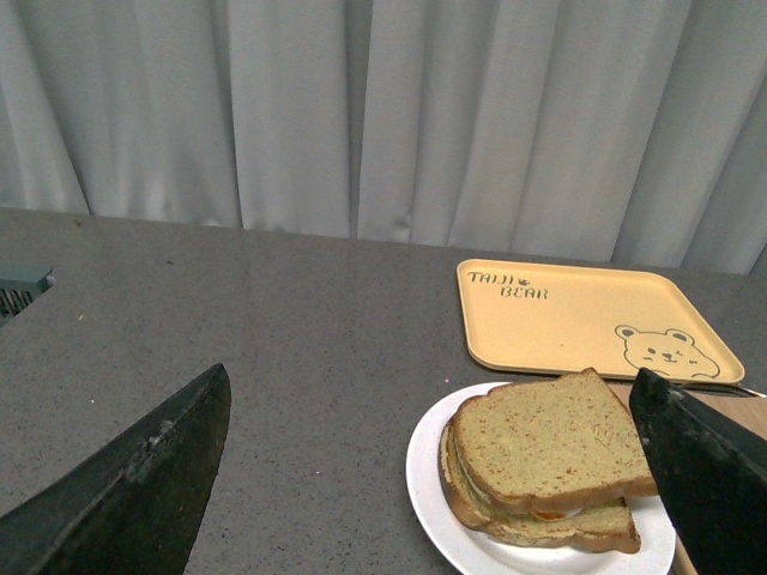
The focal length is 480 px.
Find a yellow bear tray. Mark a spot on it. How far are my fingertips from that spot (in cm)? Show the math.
Where the fingertips would meet: pixel (431, 381), depth: about 10.2 cm
Yellow bear tray: pixel (536, 318), depth: about 60.8 cm
Ahead = object depth - fingertip depth = 60.8 - 10.2 = 50.6 cm
Right of the fingertips: about 18.5 cm
Down from the fingertips: about 1.1 cm
Straight-line distance = sqrt(ahead^2 + right^2 + down^2) = sqrt(50.6^2 + 18.5^2 + 1.1^2) = 53.9 cm
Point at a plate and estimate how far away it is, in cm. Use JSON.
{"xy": [470, 550], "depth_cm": 32.5}
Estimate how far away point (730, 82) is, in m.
0.601
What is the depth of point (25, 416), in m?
0.433
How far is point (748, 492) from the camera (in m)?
0.071
